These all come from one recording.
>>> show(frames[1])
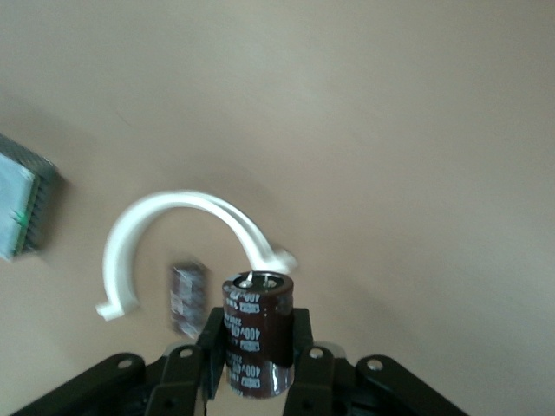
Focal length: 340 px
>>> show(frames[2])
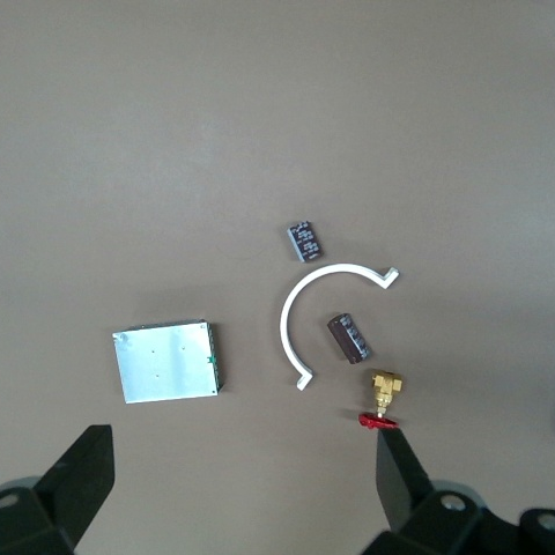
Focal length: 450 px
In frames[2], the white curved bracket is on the right.
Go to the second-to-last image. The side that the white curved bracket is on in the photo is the left.
